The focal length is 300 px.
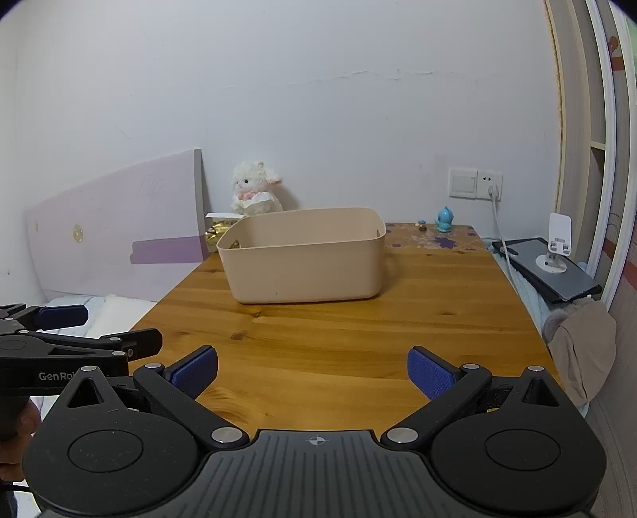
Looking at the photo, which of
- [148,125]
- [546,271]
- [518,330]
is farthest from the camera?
[148,125]

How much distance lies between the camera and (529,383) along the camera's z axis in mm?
71

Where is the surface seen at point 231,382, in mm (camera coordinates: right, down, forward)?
(-117, 140, 378)

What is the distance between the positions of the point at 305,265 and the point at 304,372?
173 mm

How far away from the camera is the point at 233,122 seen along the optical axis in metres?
0.826

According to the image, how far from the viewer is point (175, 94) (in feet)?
2.614

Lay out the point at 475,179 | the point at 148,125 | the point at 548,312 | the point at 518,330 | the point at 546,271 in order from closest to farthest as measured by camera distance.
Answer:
1. the point at 518,330
2. the point at 548,312
3. the point at 546,271
4. the point at 475,179
5. the point at 148,125

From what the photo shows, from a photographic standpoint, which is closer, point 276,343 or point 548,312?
point 276,343

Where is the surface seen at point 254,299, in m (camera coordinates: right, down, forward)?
(-0.113, 0.034, 0.523)

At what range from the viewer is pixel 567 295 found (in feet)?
1.709

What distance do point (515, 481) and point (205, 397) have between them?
15.20 inches

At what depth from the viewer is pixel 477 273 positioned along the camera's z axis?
0.571 meters

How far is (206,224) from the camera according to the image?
38.93 inches

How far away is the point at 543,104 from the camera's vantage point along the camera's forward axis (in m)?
0.585

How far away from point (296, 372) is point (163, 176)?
867 millimetres

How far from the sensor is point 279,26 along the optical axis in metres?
0.646

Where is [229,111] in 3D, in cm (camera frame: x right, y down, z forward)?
(-28.2, -53.4, 80.9)

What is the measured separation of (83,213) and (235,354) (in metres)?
1.197

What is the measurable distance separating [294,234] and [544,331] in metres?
0.610

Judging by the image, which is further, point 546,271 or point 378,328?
point 546,271

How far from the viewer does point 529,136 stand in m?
0.653

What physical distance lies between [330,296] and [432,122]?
0.600 meters

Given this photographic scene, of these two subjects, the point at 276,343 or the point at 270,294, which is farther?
the point at 270,294
